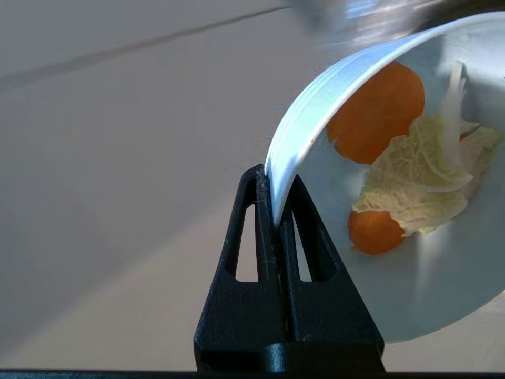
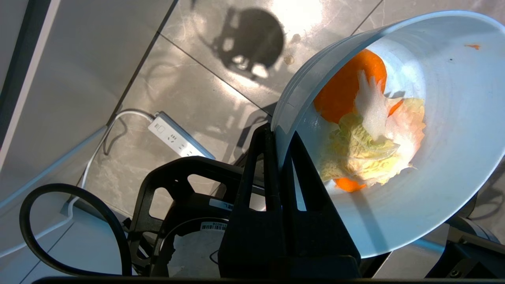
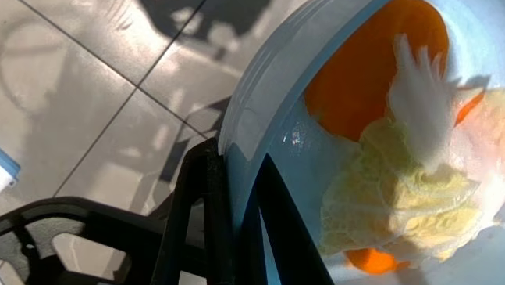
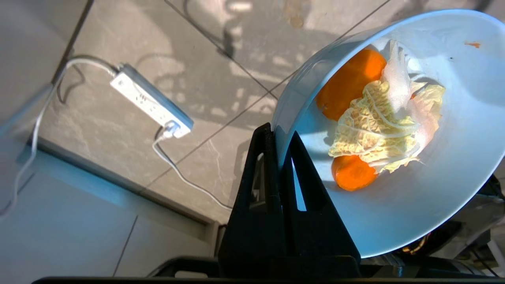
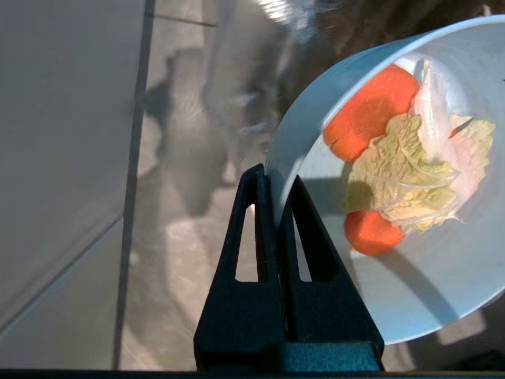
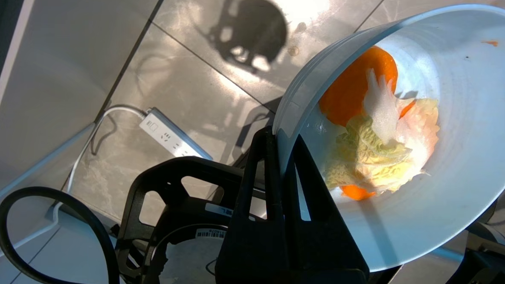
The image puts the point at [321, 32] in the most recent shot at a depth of 62.1 cm.
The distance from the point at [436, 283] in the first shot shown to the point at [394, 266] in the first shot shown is 2.3 cm.
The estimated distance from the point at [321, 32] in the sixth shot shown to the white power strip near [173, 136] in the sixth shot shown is 43.0 cm.
